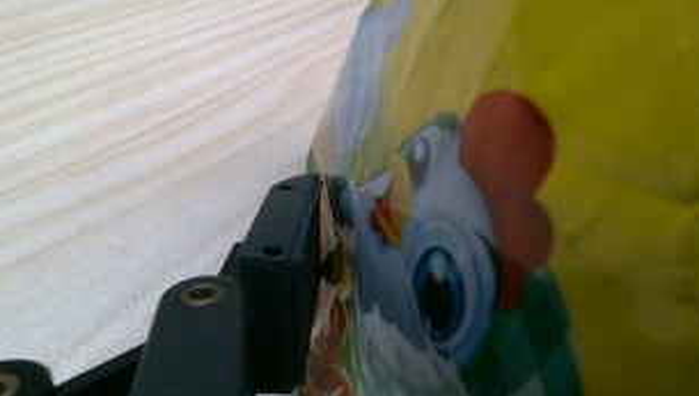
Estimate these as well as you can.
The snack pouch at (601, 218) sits 0.048 m from the camera.
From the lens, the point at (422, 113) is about 0.073 m away.
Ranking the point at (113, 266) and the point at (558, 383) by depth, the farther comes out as the point at (113, 266).
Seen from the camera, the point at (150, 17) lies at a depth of 0.198 m.
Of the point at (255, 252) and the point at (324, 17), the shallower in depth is the point at (255, 252).
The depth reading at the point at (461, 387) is 0.062 m.
